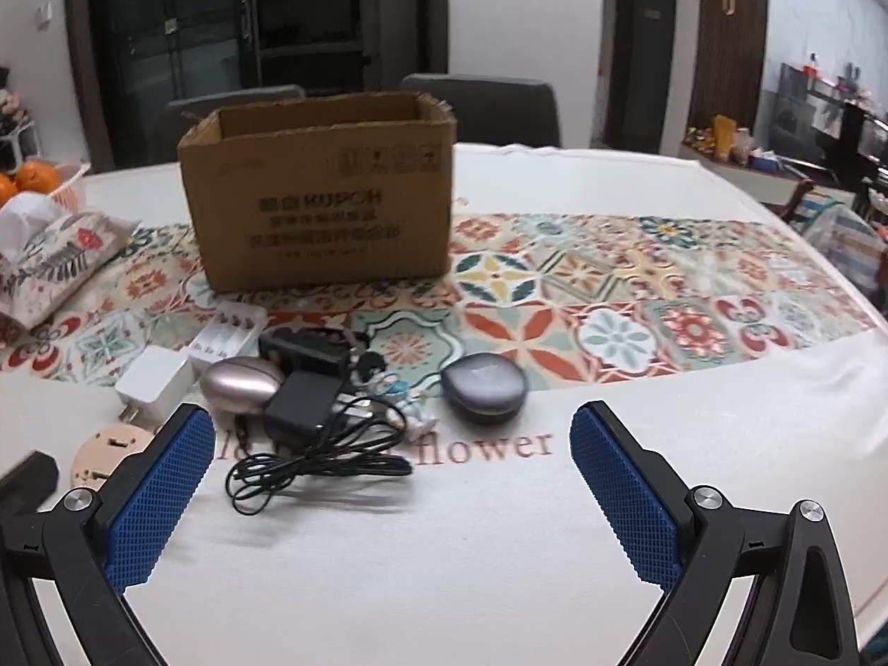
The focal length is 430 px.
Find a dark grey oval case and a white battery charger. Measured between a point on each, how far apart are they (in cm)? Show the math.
Dark grey oval case: at (484, 387), depth ≈ 26.4 cm
White battery charger: at (233, 331), depth ≈ 34.3 cm
Difference in the image plane ≈ 19.2 cm
Depth difference = 34.3 − 26.4 = 7.9 cm
Total distance = √(difference in the image plane² + depth difference²) = √(19.2² + 7.9²) = 20.8 cm
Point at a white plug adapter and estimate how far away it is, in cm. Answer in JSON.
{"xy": [151, 377], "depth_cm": 27.7}
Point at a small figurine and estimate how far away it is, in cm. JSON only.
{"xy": [395, 396], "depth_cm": 26.5}
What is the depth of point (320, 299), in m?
0.389
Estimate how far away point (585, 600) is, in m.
0.165
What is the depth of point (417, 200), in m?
0.358
